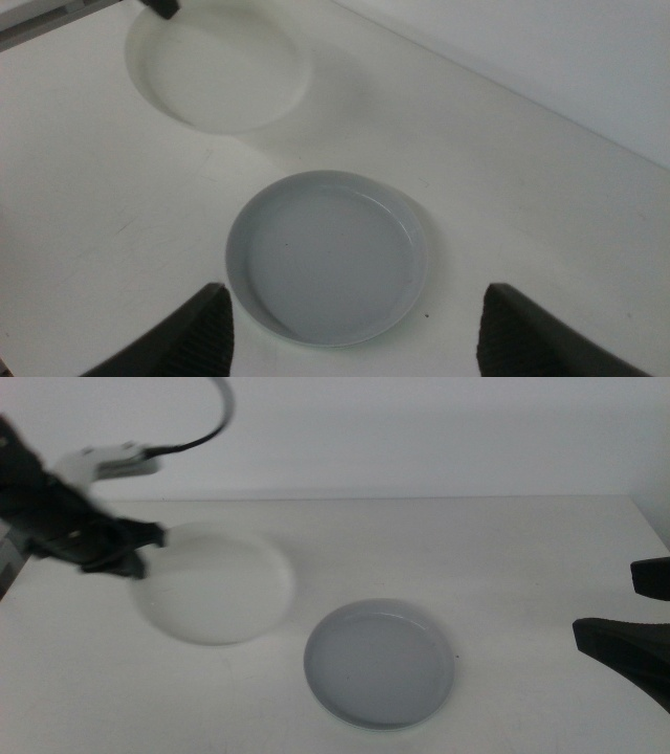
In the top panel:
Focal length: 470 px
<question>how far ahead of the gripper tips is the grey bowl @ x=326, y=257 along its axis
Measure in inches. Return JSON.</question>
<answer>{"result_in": 11.5}</answer>
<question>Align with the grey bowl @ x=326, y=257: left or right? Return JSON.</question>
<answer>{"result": "left"}</answer>
